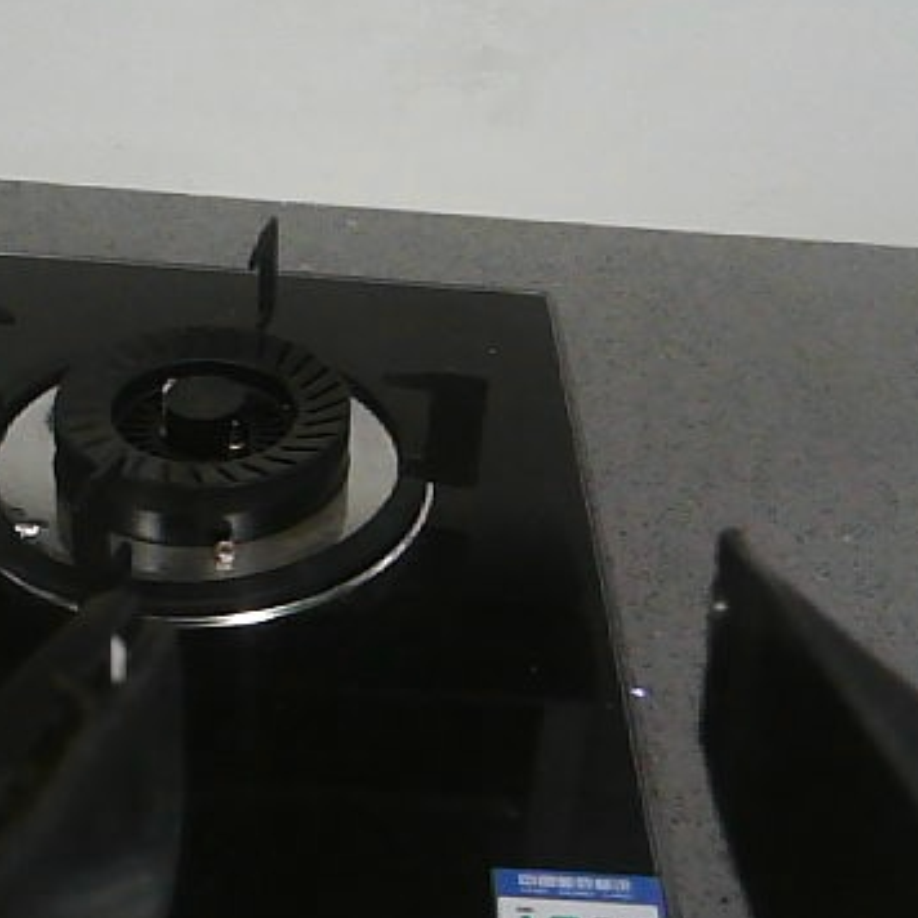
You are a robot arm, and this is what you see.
Q: Is the tool tip left of the bare burner @ <210, 439>?
A: No
Q: How far is the bare burner @ <210, 439> in front of your fingers, counting only the gripper's forward direction (cm)?
A: About 31.8 cm
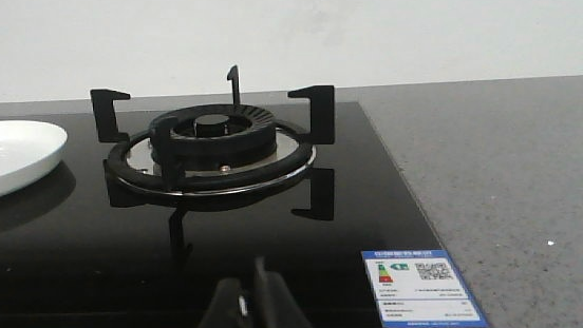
Q: Is the tool tip left of the blue energy label @ <421, 286>?
A: Yes
Q: How far is the blue energy label @ <421, 286> in front of your fingers, counting only the gripper's forward direction (cm)?
A: About 11.8 cm
